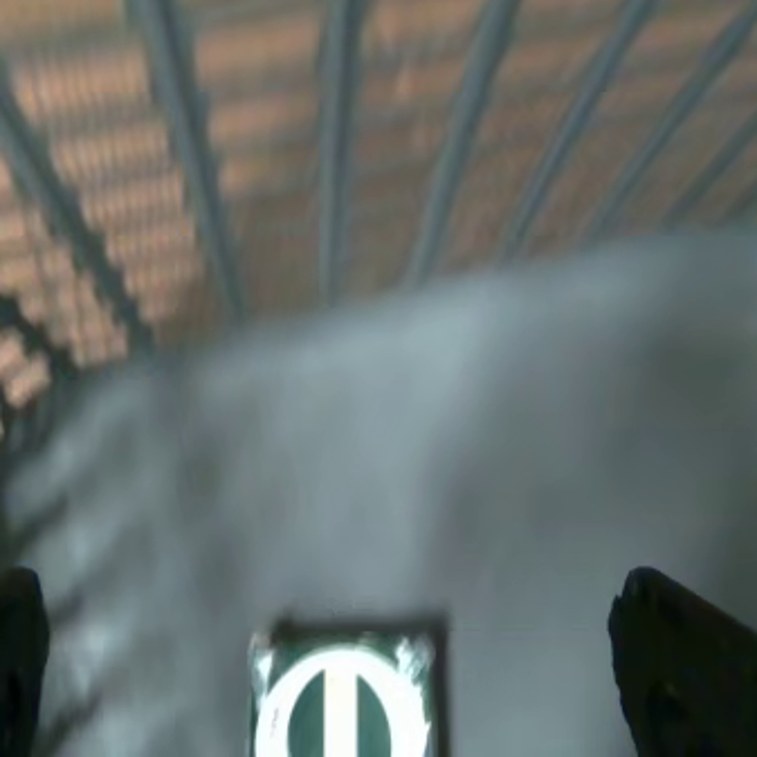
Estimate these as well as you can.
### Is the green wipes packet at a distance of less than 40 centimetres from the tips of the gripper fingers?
yes

